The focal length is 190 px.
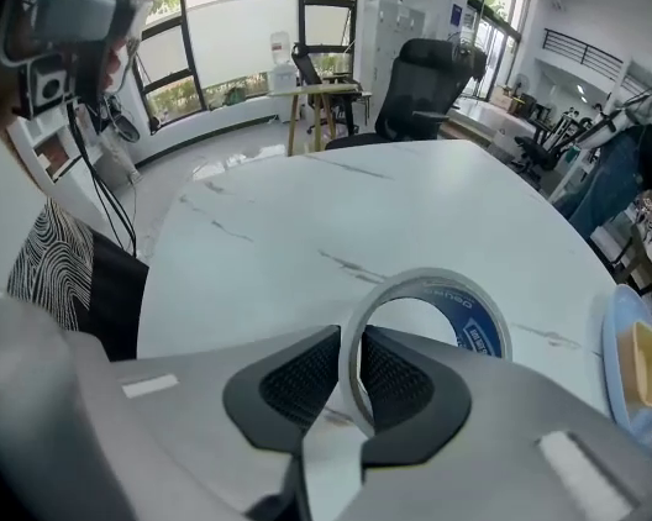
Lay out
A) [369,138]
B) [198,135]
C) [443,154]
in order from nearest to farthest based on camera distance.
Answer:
[443,154] → [369,138] → [198,135]

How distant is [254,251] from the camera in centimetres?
20.8

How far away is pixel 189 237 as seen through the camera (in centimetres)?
22.7

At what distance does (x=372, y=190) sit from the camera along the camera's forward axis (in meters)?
0.250

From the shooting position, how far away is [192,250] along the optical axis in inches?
8.49

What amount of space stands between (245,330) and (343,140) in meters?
1.163

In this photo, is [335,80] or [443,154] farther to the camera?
[335,80]

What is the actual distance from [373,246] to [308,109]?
10.444ft

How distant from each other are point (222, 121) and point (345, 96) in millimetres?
2841

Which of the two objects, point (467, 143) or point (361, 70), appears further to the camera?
point (361, 70)

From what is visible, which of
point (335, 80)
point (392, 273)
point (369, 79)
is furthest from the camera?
point (369, 79)

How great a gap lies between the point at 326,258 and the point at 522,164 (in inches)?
117.86

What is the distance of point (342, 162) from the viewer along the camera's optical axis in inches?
11.66

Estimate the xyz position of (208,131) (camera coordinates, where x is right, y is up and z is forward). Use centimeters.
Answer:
(-209.3, 209.1, 251.1)

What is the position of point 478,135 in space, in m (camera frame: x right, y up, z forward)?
(2.106, 1.730, 1.714)

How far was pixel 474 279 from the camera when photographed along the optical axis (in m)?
0.166

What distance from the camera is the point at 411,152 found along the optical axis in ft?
1.020

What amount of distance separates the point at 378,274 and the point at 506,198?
301mm

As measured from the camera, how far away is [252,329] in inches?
6.43

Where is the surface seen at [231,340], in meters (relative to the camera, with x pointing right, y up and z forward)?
(-0.085, -0.072, 0.159)

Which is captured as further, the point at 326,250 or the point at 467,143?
the point at 467,143

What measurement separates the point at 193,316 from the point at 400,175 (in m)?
0.336

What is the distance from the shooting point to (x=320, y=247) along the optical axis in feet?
0.671
